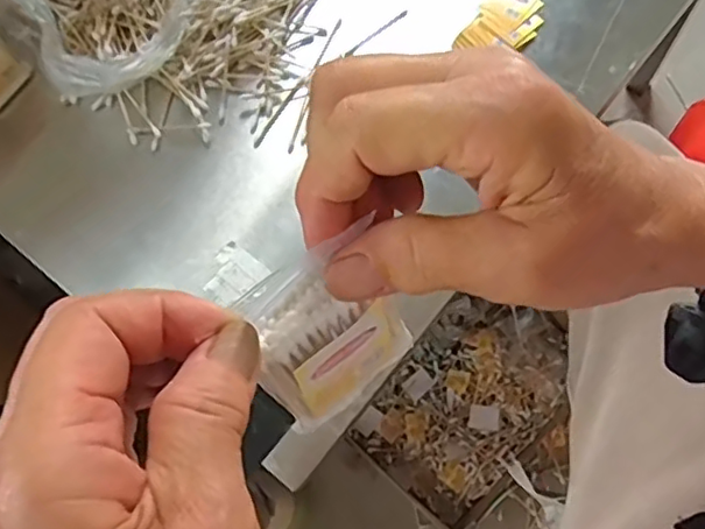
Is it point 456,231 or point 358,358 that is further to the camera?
point 358,358

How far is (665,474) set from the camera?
0.42 metres

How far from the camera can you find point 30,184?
581 mm

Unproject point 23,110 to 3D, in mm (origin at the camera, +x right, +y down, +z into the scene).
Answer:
(-281, -132, 611)

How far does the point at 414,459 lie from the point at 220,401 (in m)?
0.76

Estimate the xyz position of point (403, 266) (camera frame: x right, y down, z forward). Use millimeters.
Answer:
(15, 1, 201)

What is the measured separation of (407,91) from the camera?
18.6 centimetres

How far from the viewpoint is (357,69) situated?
20.0 centimetres

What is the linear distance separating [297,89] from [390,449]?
1.694ft

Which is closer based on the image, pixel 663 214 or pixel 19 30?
pixel 663 214

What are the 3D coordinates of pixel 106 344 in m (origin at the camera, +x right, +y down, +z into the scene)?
(-0.064, 0.021, 0.184)

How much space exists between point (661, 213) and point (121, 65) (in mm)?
480

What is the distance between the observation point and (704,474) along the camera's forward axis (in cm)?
41.3

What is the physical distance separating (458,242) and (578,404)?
1.191 ft

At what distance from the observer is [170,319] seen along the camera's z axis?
0.20 m

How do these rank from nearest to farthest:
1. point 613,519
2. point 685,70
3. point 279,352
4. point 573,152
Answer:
point 573,152 < point 279,352 < point 613,519 < point 685,70

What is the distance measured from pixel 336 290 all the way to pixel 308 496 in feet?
2.42

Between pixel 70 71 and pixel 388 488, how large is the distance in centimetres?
63.3

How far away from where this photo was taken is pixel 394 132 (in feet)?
0.61

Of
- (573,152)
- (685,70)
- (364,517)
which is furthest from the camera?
(685,70)

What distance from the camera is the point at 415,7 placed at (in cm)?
60.3

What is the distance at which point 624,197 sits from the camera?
7.55 inches

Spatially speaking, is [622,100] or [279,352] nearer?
[279,352]
